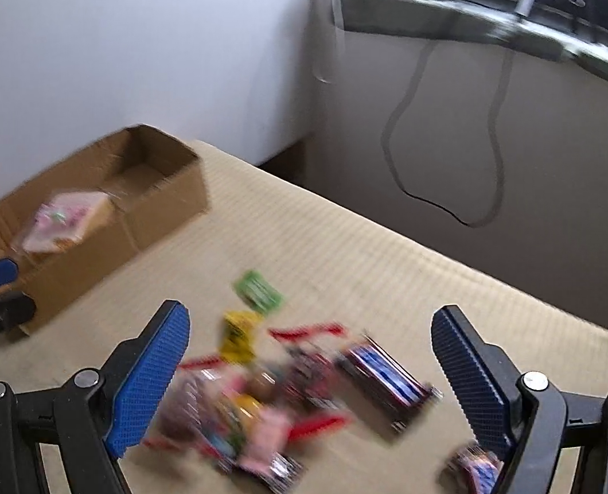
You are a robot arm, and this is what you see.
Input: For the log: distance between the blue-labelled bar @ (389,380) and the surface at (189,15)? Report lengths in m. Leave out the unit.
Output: 0.495
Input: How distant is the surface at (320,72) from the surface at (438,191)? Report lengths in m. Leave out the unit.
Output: 0.322
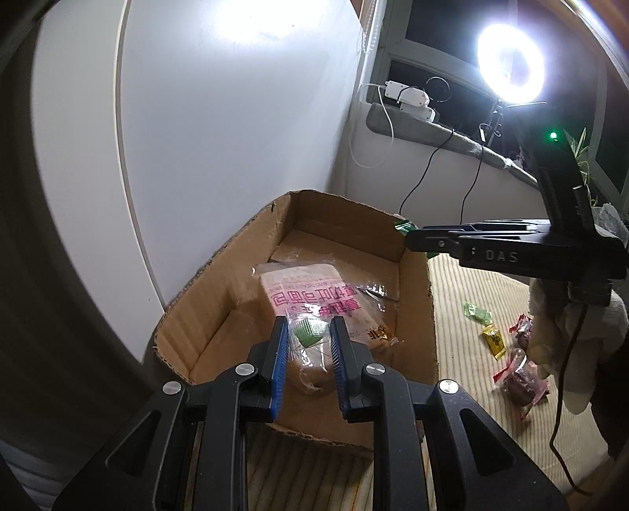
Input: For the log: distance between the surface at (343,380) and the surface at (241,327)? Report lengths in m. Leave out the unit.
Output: 0.142
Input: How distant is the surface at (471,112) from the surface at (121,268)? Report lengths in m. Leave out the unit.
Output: 1.638
